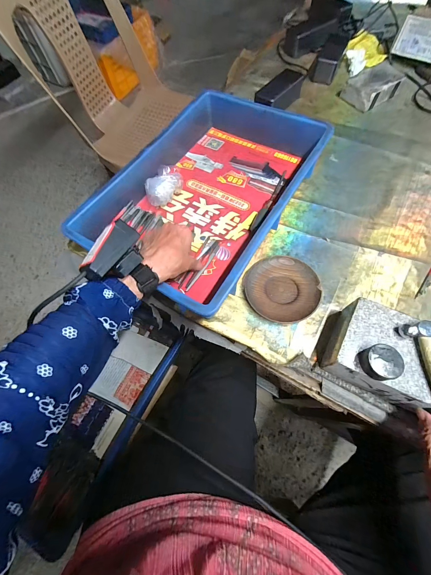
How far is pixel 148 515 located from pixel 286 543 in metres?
0.156

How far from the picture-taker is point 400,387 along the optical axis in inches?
11.30

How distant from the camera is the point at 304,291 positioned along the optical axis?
39.6 centimetres

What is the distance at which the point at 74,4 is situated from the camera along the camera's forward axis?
1.381 m

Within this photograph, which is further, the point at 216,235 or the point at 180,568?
the point at 216,235

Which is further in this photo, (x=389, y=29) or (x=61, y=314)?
(x=389, y=29)

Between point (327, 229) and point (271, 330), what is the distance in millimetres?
227

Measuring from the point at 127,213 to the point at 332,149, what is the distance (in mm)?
447

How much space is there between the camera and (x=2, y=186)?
4.305 ft

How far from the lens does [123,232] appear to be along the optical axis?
0.273 metres

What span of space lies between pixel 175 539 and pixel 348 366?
0.810 feet

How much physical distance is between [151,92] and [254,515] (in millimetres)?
1113

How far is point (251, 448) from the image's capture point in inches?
16.42

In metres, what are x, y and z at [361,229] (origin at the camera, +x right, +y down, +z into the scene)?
(0.262, -0.103, 0.449)

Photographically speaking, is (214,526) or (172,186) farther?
(172,186)

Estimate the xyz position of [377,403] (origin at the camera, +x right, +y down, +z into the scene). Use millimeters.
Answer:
(210, 150, 325)

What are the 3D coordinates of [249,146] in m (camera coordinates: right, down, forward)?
(0.075, -0.314, 0.559)

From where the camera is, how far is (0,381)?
202 mm

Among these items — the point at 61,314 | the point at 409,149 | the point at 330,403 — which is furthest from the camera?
the point at 409,149

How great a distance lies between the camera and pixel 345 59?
0.657 meters

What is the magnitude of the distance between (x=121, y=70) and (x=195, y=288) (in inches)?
67.06

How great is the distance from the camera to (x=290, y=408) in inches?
32.54

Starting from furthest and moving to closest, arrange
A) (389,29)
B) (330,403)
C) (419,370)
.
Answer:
(389,29)
(330,403)
(419,370)
